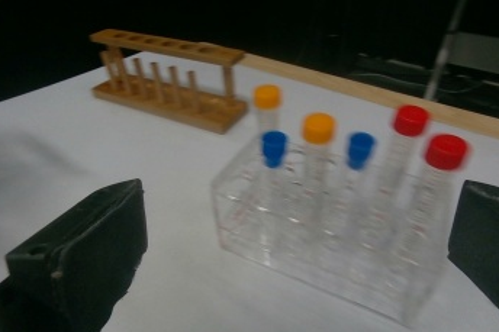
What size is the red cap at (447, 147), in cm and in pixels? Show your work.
Actual span ≈ 2.0 cm
Edge pixels: (437, 169), (454, 135)
Span in pixels = √((454 - 437)² + (169 - 135)²) = 38 px
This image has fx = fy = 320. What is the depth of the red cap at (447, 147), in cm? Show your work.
Depth = focal length × actual span / span in pixels = 320 × 2.0 / 38 = 16.8 cm
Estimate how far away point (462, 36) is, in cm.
145.4
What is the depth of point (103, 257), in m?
0.068
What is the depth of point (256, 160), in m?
0.254
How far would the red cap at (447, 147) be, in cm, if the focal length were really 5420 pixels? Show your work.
Depth = focal length × actual span / span in pixels = 5420 × 2.0 / 38 = 285.3 cm
